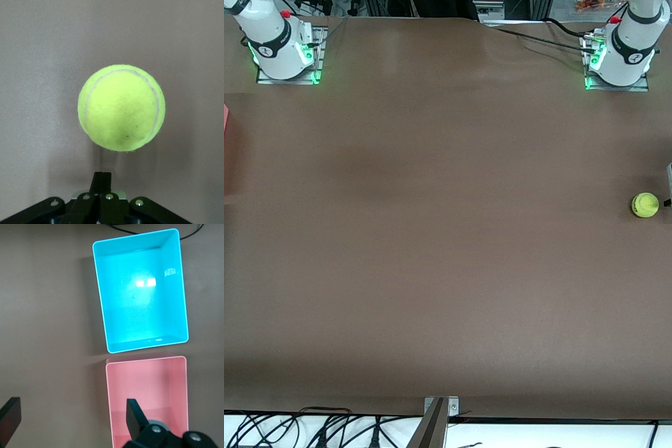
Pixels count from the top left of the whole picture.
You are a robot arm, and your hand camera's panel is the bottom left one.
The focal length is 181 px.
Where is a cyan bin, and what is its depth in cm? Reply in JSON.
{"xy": [140, 289], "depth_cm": 61.0}
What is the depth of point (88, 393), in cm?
65.2
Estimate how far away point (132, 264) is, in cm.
60.1
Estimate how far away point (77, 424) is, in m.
0.667
